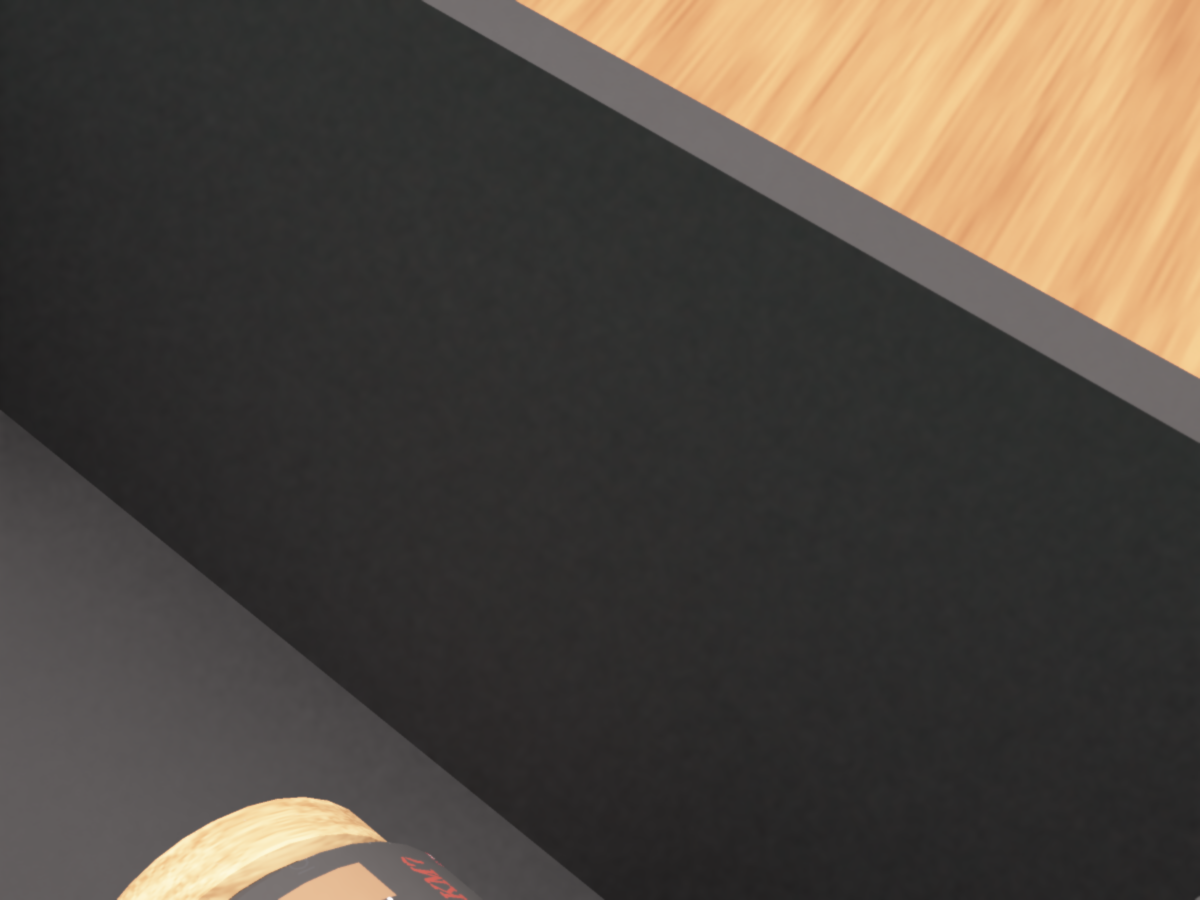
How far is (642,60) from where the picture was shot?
2.618 ft

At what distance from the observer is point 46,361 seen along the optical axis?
0.644 m

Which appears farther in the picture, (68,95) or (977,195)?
(977,195)

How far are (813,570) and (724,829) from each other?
0.069 m

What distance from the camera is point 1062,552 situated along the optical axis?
1.340 ft

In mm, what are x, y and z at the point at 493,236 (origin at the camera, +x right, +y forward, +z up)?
(-17, 486, 34)

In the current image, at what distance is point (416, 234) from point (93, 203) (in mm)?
113

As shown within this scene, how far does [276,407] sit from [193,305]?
27mm

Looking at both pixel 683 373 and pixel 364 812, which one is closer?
pixel 683 373

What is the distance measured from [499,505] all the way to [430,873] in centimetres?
7.6

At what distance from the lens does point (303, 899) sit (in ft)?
1.488

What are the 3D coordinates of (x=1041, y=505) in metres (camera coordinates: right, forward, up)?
(0.059, 0.408, -0.007)

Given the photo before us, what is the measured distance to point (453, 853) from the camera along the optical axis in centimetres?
56.1

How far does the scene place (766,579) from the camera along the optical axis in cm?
46.6

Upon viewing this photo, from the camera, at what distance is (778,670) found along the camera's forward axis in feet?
1.556

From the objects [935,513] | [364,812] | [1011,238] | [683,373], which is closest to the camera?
[935,513]

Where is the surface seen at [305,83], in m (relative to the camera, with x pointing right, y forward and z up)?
(-0.049, 0.512, 0.061)

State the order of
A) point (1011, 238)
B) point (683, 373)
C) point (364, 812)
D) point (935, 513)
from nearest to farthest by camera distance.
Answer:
point (935, 513)
point (683, 373)
point (364, 812)
point (1011, 238)

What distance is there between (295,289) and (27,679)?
0.361 ft

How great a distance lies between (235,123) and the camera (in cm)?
53.6

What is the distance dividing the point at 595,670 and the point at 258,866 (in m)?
0.079

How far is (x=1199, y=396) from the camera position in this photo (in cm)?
38.6
